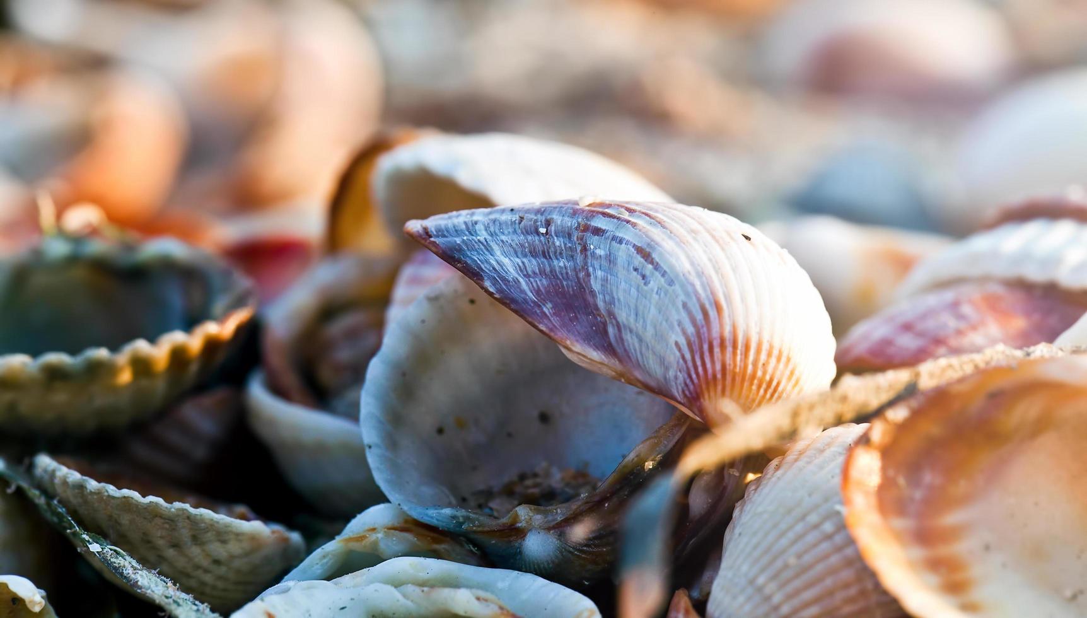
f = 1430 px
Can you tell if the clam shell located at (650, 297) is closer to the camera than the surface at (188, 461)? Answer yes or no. Yes.
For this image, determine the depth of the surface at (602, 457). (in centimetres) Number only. 10.4
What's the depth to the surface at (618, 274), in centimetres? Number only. 9.1
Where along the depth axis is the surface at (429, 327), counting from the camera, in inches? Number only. 4.0
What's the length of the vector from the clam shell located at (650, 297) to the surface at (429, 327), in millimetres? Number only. 20
